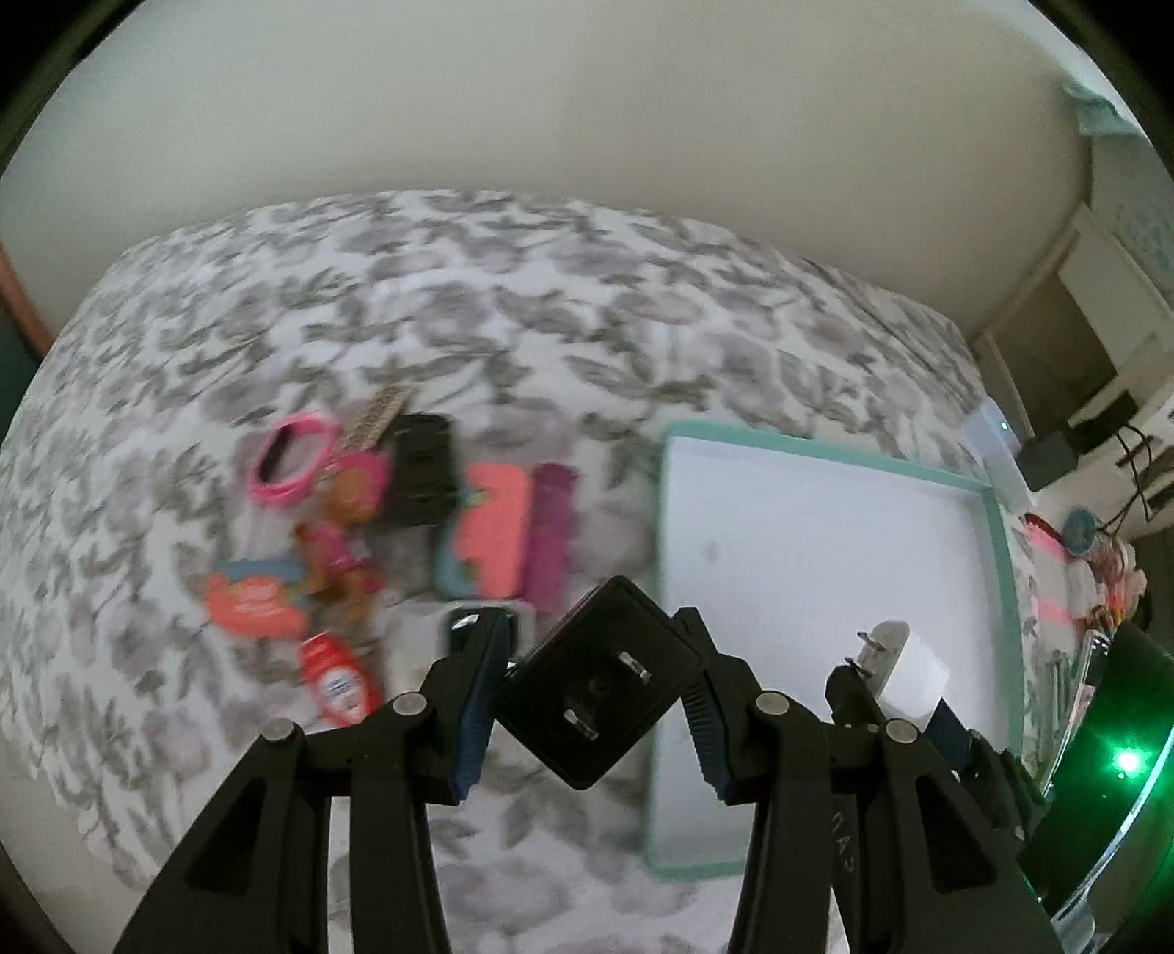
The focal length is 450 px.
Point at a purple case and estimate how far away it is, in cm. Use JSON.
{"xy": [551, 544], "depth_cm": 22.7}
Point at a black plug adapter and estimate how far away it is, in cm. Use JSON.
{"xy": [602, 690], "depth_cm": 9.1}
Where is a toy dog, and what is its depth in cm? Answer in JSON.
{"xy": [338, 529], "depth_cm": 19.8}
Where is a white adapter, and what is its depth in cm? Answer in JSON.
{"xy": [907, 672], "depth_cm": 14.1}
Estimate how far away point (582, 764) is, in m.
0.088
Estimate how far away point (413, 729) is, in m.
0.072
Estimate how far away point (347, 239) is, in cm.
33.2
